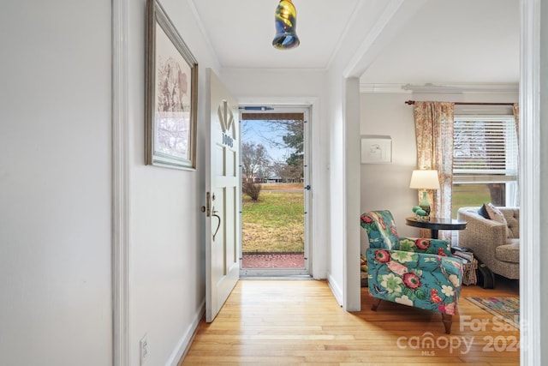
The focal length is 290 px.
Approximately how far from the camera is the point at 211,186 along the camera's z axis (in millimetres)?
2273

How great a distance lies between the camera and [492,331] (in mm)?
2191

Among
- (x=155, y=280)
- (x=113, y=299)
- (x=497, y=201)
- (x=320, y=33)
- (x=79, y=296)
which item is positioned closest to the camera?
(x=79, y=296)

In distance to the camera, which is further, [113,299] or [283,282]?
[283,282]

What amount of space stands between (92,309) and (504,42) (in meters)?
3.69

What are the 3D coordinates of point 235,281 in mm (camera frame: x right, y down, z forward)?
(-410, 1059, 3100)

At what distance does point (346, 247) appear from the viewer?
251cm

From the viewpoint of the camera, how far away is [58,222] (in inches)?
32.5

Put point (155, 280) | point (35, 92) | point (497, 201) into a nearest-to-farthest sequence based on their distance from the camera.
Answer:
1. point (35, 92)
2. point (155, 280)
3. point (497, 201)

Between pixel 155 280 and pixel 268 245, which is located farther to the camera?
pixel 268 245

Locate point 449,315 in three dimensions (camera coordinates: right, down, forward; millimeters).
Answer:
(1295, 970, 2121)

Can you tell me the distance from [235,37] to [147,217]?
1931 mm

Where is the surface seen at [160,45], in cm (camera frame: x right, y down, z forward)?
(-58, -71, 148)

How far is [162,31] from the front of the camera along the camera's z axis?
1494 millimetres

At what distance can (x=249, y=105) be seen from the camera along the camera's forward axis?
11.4ft

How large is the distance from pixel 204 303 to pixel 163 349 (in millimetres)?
941

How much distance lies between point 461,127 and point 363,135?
4.43 ft

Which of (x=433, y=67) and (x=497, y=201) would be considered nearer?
(x=433, y=67)

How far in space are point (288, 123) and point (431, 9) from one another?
5.86ft

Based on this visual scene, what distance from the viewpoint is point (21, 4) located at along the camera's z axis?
2.32 feet

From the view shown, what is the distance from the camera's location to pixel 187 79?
1898 mm

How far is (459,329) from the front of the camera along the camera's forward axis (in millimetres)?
2215

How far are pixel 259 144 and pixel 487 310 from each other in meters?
2.79
